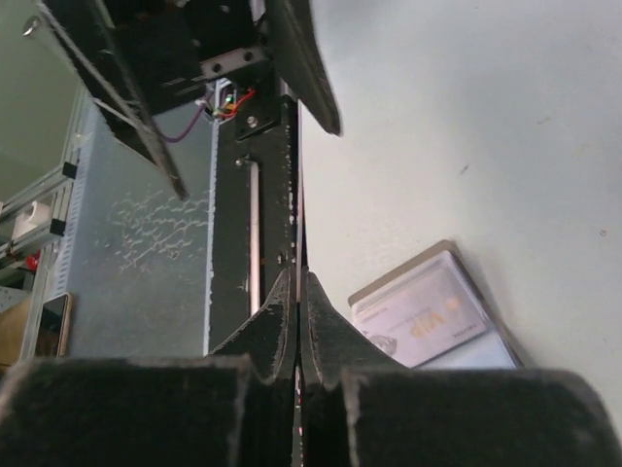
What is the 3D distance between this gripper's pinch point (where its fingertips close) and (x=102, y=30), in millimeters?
135

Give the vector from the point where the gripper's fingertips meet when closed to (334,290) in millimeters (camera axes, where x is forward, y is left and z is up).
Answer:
(253, -27, -38)

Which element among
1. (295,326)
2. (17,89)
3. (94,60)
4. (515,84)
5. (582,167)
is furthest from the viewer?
(17,89)

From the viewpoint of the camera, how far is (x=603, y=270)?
0.289m

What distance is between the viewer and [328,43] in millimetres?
524

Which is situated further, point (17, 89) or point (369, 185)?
point (17, 89)

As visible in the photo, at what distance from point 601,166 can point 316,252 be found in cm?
25.0

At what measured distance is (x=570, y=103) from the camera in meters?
0.338

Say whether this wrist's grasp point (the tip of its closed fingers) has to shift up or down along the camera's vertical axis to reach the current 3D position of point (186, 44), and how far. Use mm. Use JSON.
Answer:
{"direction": "up", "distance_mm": 116}

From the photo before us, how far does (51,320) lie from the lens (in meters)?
0.649

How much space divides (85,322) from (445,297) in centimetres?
53.8

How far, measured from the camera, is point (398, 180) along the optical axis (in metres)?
0.403

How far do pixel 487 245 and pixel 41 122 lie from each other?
154.9 cm

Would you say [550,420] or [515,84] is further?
[515,84]

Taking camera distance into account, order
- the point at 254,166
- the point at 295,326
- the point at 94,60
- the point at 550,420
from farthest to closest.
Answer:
the point at 254,166, the point at 94,60, the point at 295,326, the point at 550,420

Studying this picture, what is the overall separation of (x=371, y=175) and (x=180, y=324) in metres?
0.286

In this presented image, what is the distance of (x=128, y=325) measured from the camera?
555 mm

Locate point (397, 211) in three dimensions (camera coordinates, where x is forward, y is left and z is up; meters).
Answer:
(0.393, -0.080, 0.020)

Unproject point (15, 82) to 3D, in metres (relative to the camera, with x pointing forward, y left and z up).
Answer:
(1.300, 0.942, 0.480)

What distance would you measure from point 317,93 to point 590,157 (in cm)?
24.0

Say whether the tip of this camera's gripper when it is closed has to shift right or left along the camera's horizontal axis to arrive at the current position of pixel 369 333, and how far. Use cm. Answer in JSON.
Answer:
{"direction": "right", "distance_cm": 5.2}

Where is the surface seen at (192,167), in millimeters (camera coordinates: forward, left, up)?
(592, 168, 93)

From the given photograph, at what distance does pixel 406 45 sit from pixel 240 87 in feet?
0.746

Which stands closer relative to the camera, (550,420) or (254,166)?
(550,420)

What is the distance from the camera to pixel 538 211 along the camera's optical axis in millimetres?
325

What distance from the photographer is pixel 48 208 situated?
0.799 meters

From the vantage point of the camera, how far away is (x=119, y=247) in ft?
2.071
